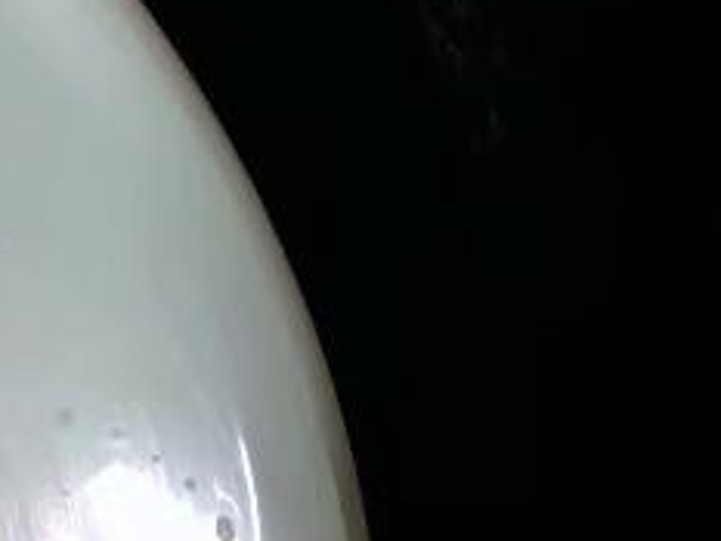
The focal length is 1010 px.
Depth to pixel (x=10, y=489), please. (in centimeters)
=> 9.8 centimeters
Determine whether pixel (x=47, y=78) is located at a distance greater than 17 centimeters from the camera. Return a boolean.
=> false
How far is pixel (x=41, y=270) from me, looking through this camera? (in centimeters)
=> 9.4 centimeters
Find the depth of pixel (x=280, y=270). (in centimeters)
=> 8.9 centimeters
